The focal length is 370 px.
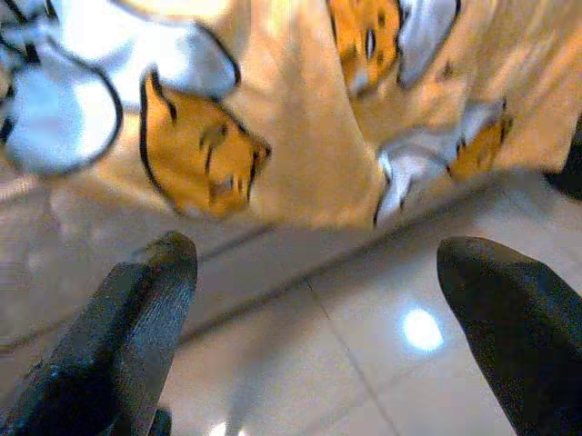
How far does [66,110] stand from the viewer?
0.29 m

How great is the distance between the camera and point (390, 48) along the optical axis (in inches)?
15.14

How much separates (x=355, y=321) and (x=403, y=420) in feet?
0.63

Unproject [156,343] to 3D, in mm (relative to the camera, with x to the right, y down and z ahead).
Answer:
(-27, 26, 74)

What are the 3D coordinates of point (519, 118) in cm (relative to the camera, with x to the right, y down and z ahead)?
(36.7, -15.5, 59.4)

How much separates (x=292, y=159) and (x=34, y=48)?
9.37 inches

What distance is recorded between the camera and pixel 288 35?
1.023ft

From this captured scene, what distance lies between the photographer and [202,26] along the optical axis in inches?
11.68

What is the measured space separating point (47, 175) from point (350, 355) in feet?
1.98

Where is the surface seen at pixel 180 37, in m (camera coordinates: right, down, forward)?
(-0.086, -0.140, 0.292)

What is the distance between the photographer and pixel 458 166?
0.60 metres

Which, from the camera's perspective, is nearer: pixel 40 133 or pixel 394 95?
pixel 40 133

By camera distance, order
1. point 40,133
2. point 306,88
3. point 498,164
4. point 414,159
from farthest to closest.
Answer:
point 498,164, point 414,159, point 306,88, point 40,133

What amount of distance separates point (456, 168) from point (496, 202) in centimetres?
33.2

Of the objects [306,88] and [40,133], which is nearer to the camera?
[40,133]

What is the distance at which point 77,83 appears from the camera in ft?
0.93

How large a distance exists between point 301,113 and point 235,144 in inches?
2.79

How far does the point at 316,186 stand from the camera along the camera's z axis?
445 millimetres

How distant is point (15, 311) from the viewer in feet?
1.44

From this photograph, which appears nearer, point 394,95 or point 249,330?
point 394,95

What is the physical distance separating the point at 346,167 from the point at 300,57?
0.471ft

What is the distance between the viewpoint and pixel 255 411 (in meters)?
0.68

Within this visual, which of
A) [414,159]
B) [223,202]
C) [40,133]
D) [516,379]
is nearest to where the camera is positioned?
[516,379]
